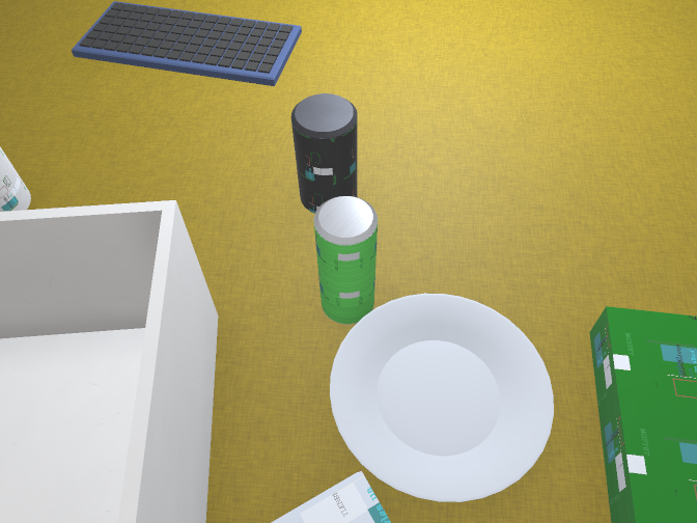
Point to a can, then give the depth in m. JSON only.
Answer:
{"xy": [346, 257], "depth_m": 0.488}

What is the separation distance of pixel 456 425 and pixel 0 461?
0.390m

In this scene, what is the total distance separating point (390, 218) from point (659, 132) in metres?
0.370

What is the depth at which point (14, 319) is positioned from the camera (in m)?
0.546

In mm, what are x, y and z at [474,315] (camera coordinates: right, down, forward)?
(121, 52, 564)

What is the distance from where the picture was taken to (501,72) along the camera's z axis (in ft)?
2.674

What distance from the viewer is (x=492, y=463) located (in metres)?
0.486

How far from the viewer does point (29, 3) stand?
0.932 meters

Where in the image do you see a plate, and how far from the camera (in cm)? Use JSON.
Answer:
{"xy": [441, 397], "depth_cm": 52.9}

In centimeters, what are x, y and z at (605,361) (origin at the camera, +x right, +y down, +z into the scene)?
(22.7, 8.8, 52.0)

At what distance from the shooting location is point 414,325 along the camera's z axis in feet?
1.859

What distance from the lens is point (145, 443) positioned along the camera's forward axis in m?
0.339

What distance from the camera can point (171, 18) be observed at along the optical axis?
873mm

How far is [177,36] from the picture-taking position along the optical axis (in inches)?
33.23
